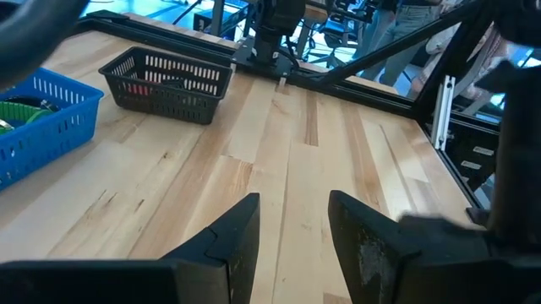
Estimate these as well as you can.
How far back from the lens is the spot at column 27, row 118? Reply in plain English.
Answer: Roughly 10.7 inches from the viewpoint.
For the log: distance between the spot at column 284, row 165 and the spot at column 177, row 95? Reply in plain English.
Answer: About 6.4 inches, straight-line.
what depth is the spot at column 284, row 165 at
Reply in plain English.
Answer: I'd say 14.2 inches.
